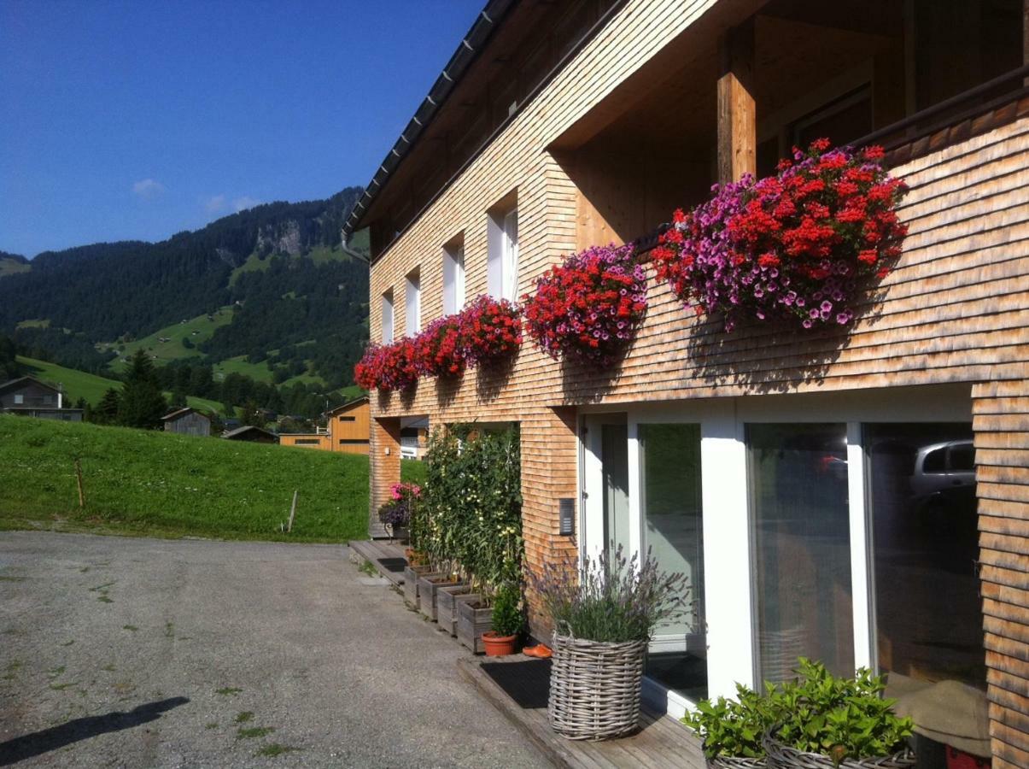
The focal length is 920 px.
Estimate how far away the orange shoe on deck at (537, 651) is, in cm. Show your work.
Endpoints: (522, 650), (552, 651)
Real span ≈ 29.3 cm
Span in pixels = √((552 − 522)² + (651 − 650)²) = 30 px
Depth = focal length × real span / span in pixels = 920 × 29.3 / 30 = 898.5 cm
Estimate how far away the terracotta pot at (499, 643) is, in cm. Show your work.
Endpoints: (481, 640), (516, 640)
Real span ≈ 35.3 cm
Span in pixels = 516 − 481 = 35 px
Depth = focal length × real span / span in pixels = 920 × 35.3 / 35 = 927.9 cm
